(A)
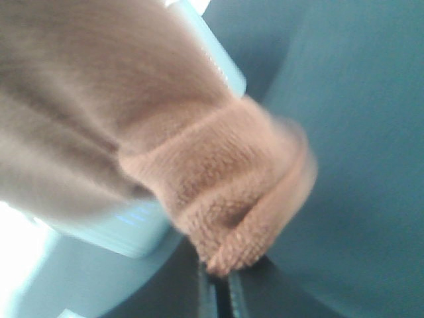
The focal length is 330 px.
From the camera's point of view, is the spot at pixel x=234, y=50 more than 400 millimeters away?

yes

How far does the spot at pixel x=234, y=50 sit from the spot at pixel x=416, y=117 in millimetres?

354

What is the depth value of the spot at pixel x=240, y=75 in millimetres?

517

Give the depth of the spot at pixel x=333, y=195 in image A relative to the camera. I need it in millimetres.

387

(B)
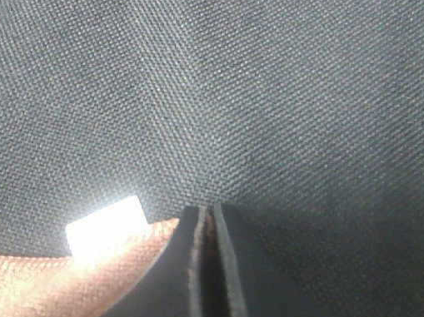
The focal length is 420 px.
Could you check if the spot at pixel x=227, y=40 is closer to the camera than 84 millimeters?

no

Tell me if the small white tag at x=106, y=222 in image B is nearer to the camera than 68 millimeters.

no

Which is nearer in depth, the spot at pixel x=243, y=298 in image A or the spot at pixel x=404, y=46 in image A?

spot at pixel x=243, y=298 in image A

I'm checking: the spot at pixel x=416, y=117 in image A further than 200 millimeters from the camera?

yes

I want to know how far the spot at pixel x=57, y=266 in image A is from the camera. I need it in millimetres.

584

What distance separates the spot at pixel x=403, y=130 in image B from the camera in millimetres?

122

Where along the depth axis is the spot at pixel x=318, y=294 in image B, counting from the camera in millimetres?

118

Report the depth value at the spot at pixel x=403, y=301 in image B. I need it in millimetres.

116

